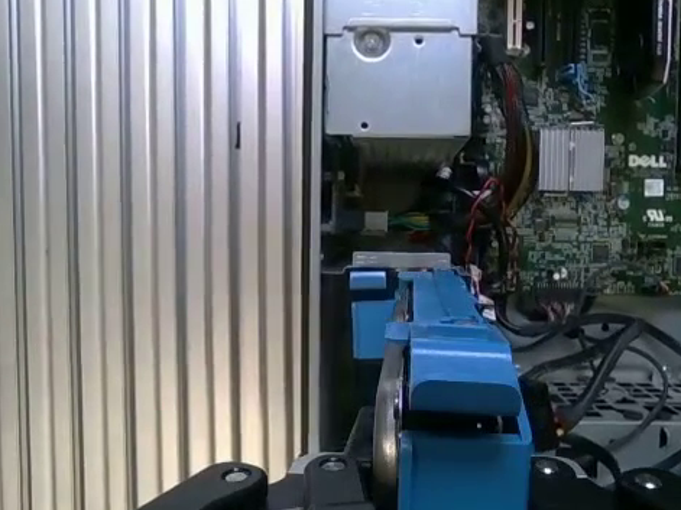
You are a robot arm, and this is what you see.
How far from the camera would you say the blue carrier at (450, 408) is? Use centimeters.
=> 10.7
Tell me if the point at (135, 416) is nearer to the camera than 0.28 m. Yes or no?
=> No
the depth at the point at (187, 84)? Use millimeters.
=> 419
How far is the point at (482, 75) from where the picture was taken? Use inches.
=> 14.4
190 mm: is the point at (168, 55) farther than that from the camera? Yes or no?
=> Yes
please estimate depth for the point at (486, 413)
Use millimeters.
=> 107
